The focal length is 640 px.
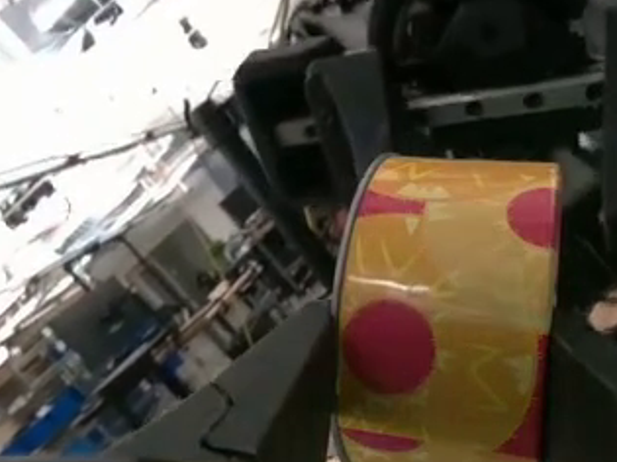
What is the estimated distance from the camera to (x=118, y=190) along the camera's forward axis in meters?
5.003

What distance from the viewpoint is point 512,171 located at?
102 millimetres

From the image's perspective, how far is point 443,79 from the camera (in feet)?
0.677

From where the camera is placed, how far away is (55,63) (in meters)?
4.510

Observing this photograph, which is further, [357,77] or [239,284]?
[239,284]

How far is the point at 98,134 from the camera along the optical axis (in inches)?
189.36

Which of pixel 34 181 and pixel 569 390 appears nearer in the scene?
pixel 569 390

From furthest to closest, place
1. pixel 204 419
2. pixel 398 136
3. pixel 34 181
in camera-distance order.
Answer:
pixel 34 181 > pixel 398 136 > pixel 204 419

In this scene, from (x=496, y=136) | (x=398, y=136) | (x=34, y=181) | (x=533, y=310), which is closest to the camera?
(x=533, y=310)

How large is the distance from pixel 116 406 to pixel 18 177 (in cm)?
186.9

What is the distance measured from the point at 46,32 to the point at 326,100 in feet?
14.917

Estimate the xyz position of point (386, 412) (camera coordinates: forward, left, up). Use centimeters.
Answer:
(9.7, -1.2, -2.8)

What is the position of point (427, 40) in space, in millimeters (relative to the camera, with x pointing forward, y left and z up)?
(205, -39, 63)

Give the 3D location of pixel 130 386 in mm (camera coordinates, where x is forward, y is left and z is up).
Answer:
(4286, 1150, -1015)

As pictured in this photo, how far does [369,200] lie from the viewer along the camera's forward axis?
103mm

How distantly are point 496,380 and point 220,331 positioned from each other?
4.685 m

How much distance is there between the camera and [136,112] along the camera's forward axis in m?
4.853

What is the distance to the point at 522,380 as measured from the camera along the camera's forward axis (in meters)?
0.089

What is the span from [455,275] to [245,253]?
4.887m

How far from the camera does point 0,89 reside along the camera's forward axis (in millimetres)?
4411

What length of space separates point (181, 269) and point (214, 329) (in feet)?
1.978

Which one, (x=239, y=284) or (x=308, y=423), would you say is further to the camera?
(x=239, y=284)

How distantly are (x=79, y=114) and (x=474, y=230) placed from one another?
522.6cm
